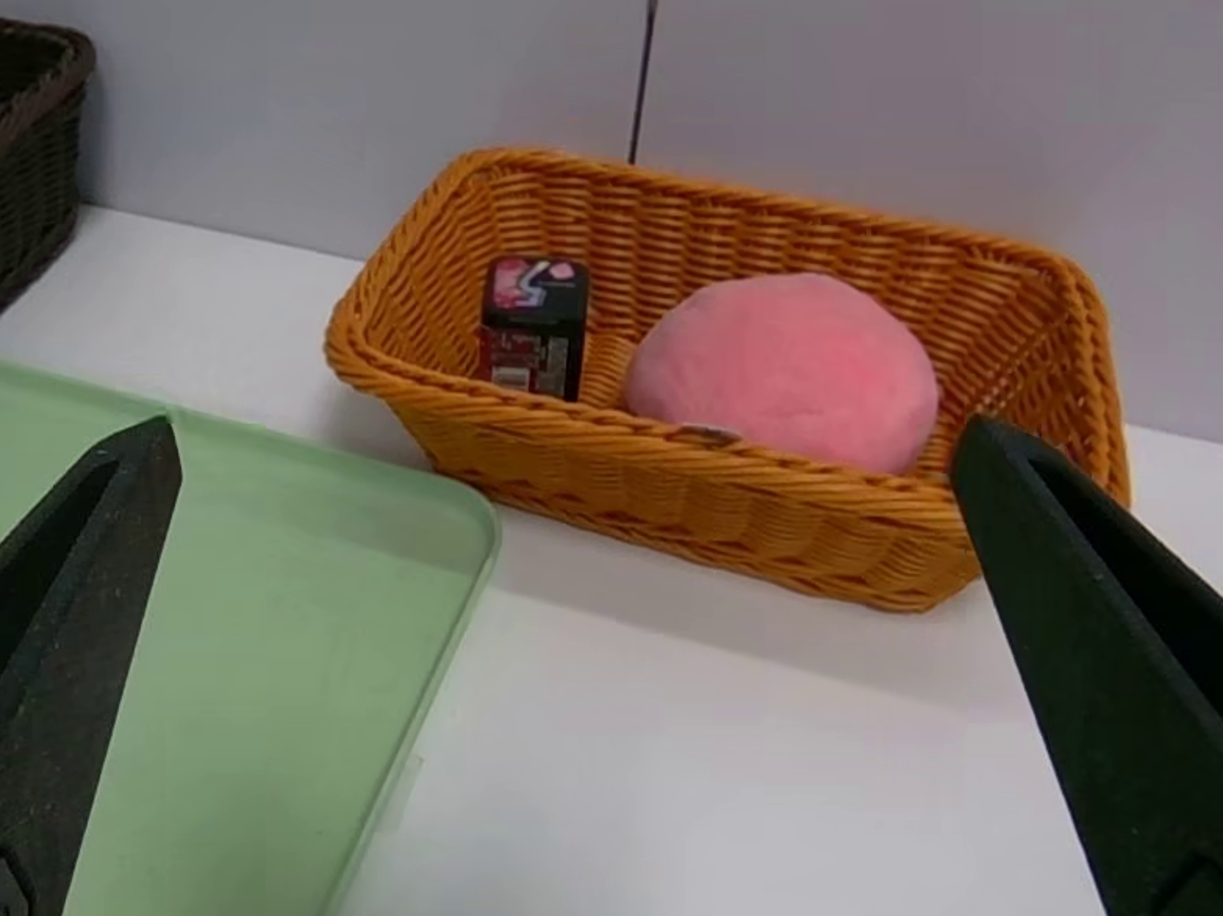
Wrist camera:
Along its longest axis, how long is the orange basket?
28.9 cm

What is the depth value of the orange basket?
36.3 cm

